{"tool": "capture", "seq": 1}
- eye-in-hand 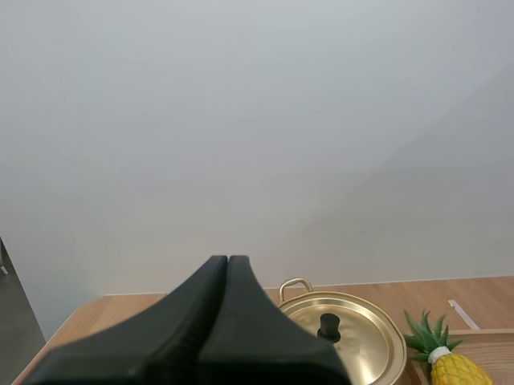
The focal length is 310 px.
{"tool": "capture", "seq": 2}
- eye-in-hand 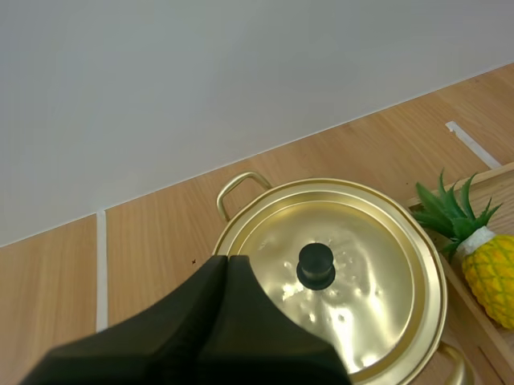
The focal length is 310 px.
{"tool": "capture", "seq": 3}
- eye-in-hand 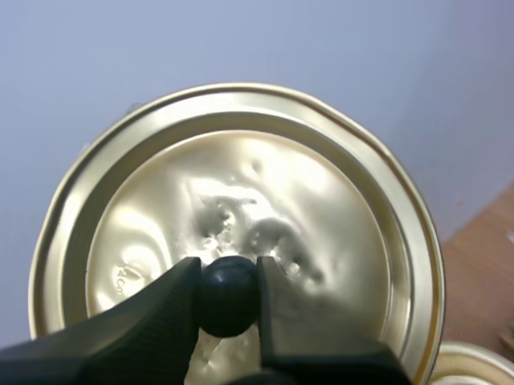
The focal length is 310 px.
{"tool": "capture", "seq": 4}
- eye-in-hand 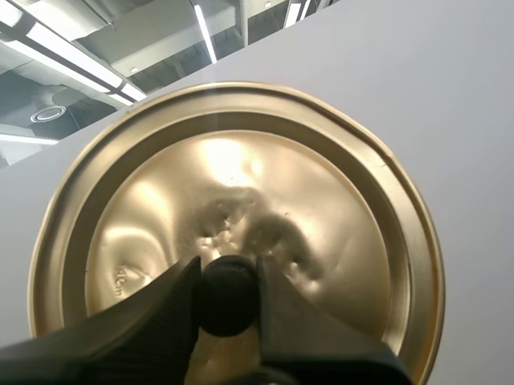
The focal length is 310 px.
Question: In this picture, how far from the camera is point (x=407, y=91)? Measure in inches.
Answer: Roughly 15.5 inches.

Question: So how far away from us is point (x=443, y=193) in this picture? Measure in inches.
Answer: The depth is 14.3 inches.

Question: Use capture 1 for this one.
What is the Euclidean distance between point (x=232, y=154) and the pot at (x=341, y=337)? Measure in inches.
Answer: Just about 12.0 inches.

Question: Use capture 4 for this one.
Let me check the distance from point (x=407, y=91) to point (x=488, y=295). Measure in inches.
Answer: About 10.1 inches.

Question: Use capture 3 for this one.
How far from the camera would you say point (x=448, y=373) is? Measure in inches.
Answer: Approximately 14.3 inches.

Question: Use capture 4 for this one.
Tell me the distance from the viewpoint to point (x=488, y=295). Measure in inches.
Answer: The depth is 13.2 inches.

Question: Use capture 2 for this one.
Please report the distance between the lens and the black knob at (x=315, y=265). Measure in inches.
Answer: Roughly 8.6 inches from the viewpoint.

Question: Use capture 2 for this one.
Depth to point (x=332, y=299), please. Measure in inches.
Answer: I'd estimate 8.9 inches.

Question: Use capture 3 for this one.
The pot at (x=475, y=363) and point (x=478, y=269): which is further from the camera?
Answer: Point (x=478, y=269) is farther.

